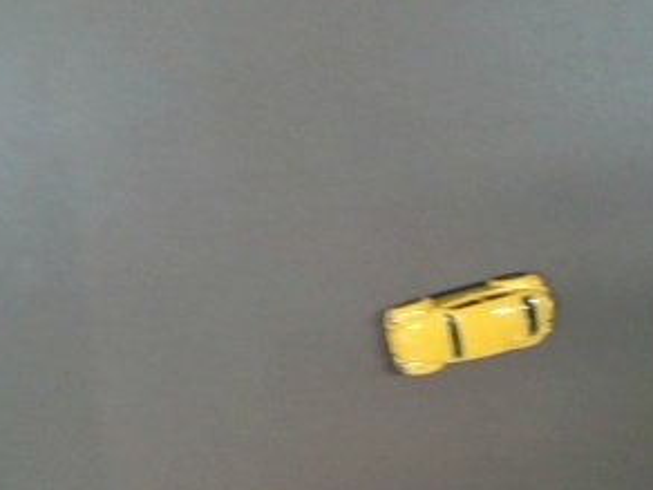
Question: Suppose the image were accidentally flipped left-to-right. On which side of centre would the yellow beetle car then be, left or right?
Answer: left

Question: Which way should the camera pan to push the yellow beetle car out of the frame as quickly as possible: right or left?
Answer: left

